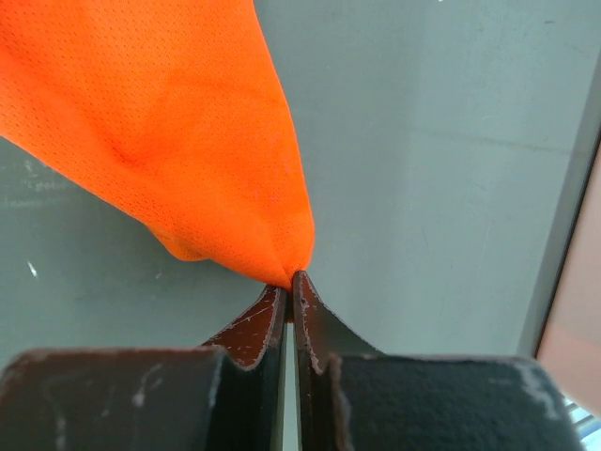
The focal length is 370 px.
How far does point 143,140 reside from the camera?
113mm

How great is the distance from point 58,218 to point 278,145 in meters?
0.075

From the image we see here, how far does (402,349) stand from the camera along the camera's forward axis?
0.212 m

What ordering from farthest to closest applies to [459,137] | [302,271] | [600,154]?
[600,154], [459,137], [302,271]

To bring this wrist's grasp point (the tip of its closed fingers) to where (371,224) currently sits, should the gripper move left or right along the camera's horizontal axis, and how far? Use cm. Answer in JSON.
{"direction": "right", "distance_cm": 3.8}

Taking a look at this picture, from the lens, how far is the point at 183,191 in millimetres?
117

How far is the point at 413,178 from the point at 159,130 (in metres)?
0.120

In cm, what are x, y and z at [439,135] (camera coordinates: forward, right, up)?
(18.2, 6.9, 4.6)

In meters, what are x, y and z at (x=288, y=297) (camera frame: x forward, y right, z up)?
(0.115, -0.004, -0.021)

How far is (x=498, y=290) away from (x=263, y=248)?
0.185 meters

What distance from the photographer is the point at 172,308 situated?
140 mm

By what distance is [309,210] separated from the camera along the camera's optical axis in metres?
0.145

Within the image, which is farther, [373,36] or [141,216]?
[373,36]

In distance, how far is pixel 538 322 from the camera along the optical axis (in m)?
0.279

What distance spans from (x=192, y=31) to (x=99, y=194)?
5.7 centimetres

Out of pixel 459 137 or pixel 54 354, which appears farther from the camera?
pixel 459 137

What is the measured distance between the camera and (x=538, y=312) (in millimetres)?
275

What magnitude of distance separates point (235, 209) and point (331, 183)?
0.050 metres

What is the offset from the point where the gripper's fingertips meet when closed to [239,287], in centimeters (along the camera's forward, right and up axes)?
(0.2, -2.1, -0.4)

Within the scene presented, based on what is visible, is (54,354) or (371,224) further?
(371,224)

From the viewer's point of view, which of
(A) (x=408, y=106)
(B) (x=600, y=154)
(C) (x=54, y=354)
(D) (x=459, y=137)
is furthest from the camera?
(B) (x=600, y=154)

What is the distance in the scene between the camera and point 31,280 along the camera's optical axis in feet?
0.378

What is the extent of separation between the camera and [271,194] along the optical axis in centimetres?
13.2

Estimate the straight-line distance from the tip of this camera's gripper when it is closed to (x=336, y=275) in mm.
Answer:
33

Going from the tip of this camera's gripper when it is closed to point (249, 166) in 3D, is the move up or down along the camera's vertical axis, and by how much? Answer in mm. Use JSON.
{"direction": "up", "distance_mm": 41}

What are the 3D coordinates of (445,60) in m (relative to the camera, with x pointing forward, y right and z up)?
(0.171, 0.068, 0.079)

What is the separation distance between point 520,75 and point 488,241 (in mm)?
94
